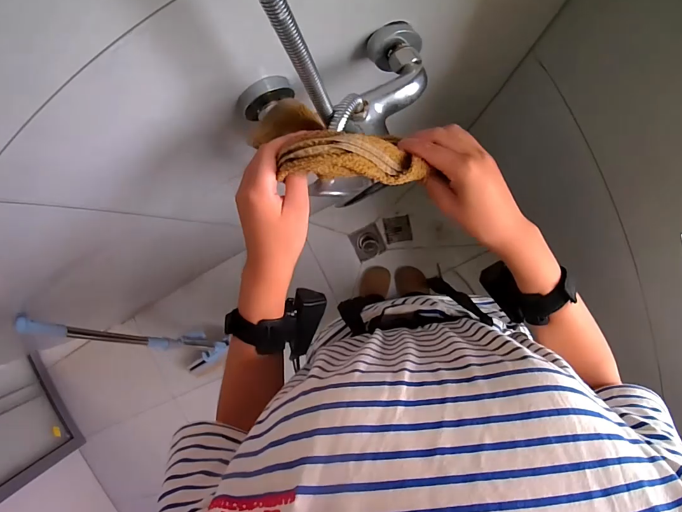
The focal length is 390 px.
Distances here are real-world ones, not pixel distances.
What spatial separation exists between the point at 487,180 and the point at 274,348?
0.255 metres

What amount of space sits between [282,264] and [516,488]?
26.3cm

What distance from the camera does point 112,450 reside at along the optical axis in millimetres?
1452

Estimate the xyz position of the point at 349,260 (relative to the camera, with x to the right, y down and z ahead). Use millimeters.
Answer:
(30, 17, 1372)

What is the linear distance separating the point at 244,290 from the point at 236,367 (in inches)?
3.06

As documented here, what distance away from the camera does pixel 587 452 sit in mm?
170

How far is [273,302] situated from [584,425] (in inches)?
11.08

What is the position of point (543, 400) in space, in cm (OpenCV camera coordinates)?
(12.6, 8.5, 20.6)

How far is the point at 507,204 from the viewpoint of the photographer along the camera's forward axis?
325 mm

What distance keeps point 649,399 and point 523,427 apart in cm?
20.4

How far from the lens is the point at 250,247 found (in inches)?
14.13

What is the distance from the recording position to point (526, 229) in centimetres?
33.2

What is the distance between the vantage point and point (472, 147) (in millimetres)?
330

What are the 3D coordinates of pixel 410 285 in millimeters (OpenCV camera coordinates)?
(239, 101, 1330)

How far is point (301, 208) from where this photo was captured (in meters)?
0.340

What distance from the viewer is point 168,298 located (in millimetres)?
1390

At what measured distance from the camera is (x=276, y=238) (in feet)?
1.115

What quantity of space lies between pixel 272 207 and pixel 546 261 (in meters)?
0.259
